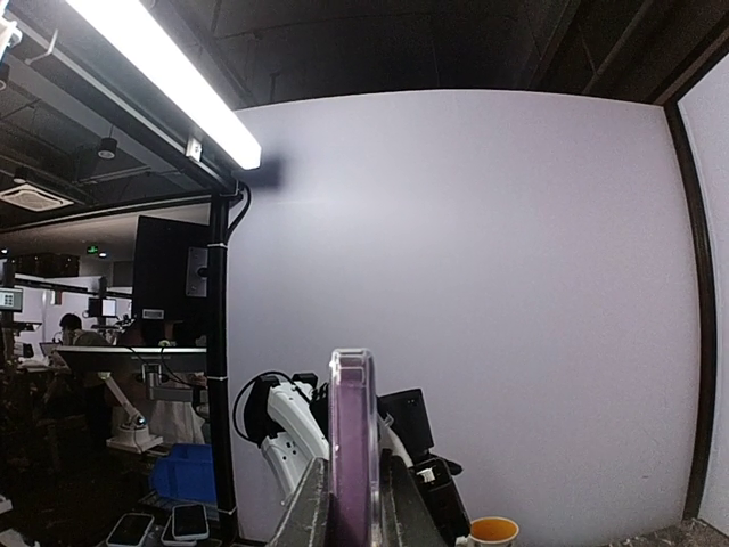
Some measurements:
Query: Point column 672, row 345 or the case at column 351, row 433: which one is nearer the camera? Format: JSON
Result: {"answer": "case at column 351, row 433"}
